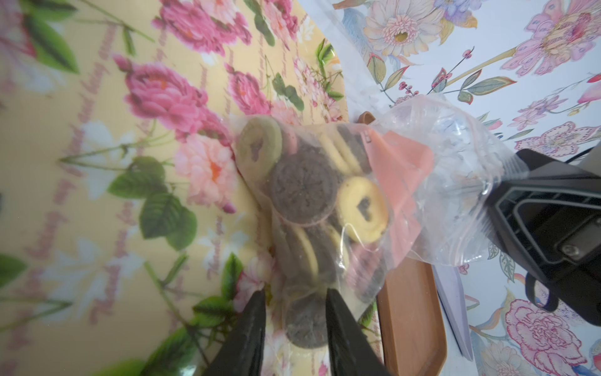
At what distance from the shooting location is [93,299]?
6.1 centimetres

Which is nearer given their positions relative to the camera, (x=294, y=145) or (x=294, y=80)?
(x=294, y=145)

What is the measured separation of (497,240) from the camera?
0.126 metres

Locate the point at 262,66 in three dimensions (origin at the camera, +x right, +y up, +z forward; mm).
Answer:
(-24, 74, 142)

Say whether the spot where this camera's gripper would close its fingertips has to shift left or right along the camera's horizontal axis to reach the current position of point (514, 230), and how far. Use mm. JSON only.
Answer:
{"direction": "right", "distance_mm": 116}

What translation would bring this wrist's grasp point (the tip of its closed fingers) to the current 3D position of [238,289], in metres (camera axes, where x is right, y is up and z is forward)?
(-0.027, 0.005, 0.001)

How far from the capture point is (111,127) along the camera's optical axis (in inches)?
2.83

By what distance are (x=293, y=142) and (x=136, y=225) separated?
67mm

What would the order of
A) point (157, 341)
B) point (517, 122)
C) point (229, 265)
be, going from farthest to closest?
point (517, 122) → point (229, 265) → point (157, 341)

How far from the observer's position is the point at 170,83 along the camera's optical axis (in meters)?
0.091

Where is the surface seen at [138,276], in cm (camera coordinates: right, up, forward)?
(-5.3, -2.9, 7.0)

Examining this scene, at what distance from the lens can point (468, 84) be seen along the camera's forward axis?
0.456 metres

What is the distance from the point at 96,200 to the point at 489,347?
92.5 centimetres

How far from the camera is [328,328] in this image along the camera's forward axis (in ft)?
0.297

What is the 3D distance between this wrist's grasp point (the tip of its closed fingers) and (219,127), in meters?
0.086

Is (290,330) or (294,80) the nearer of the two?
(290,330)

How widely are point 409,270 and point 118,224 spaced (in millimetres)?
327

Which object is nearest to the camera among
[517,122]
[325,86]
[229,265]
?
[229,265]

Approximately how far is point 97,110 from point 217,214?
0.175ft

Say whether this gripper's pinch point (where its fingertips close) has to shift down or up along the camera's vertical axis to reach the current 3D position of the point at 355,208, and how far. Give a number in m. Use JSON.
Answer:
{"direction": "up", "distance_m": 0.040}

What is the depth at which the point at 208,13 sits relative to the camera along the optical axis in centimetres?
11.5

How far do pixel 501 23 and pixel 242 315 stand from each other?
1.806ft

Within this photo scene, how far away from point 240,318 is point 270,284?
3.4cm

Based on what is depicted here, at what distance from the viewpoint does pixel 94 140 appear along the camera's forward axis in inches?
2.67

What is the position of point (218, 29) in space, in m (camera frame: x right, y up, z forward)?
(-0.045, 0.081, 0.118)

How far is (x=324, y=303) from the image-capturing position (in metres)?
0.093
